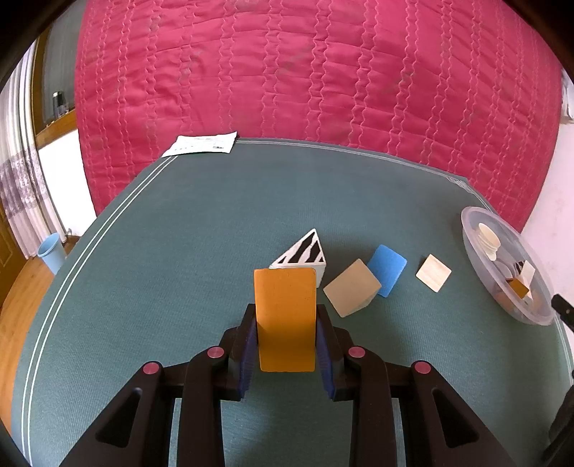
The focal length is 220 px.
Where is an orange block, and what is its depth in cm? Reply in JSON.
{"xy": [286, 300], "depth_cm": 10.0}
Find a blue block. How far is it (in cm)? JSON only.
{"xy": [385, 265], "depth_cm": 17.5}
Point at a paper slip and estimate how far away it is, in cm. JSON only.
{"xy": [220, 143], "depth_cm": 39.7}
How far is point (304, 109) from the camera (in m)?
0.41
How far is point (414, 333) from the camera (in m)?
0.15
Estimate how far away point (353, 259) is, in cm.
20.4
